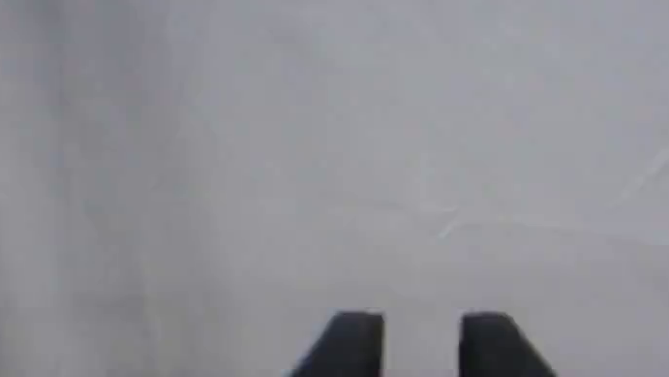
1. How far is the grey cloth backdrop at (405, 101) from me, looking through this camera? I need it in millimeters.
About 748 millimeters
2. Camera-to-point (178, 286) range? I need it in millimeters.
About 865 millimeters
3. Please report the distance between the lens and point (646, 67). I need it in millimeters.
About 674 millimeters
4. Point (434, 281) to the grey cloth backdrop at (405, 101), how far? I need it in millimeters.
About 163 millimeters
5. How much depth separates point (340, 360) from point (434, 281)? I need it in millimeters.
About 672 millimeters
